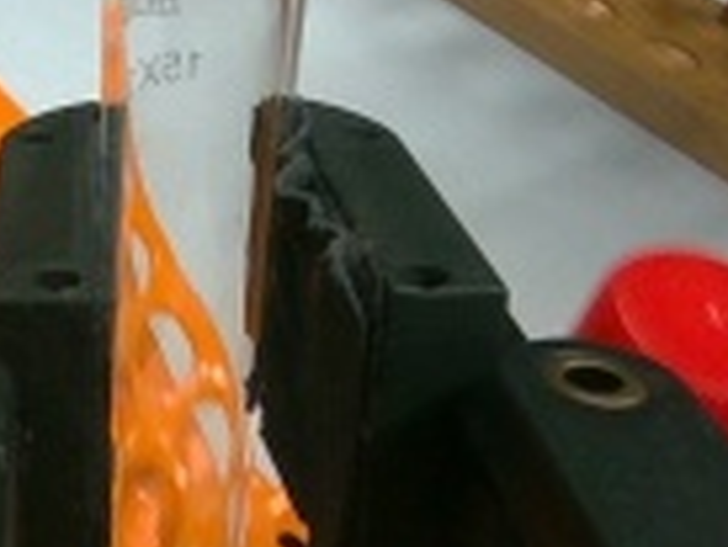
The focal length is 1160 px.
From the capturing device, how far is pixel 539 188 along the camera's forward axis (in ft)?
1.102

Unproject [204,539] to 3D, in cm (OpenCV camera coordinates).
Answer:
(-1.3, 2.2, 9.6)

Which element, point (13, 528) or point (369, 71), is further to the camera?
point (369, 71)

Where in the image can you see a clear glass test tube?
(204, 61)

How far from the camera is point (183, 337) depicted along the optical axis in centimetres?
8.7

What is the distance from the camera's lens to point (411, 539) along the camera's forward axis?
84mm

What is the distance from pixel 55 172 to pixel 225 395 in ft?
0.071

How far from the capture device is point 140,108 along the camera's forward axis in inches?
3.07

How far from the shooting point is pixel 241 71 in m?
0.078

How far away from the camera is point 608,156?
35.6 cm

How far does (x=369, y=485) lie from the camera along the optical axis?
81mm

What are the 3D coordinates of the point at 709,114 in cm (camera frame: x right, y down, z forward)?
(9.5, -4.7, 35.9)

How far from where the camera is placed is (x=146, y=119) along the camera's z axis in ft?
0.257

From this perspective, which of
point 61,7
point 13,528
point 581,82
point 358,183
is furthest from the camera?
point 581,82

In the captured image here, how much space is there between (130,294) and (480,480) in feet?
0.088

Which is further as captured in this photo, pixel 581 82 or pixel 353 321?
pixel 581 82

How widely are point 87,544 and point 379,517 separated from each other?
0.020 meters

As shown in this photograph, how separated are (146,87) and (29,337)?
0.062 ft
